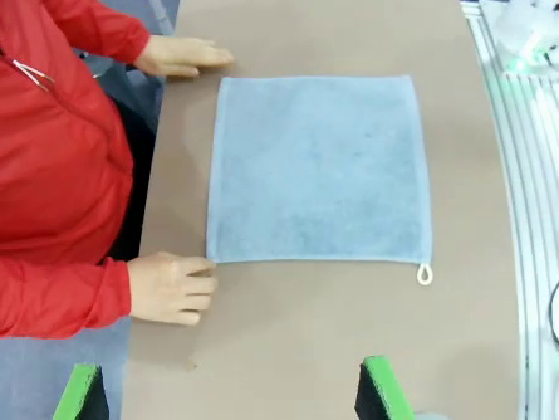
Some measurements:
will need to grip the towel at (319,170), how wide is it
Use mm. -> 358 mm
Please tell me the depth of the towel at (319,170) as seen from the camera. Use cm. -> 71.6 cm
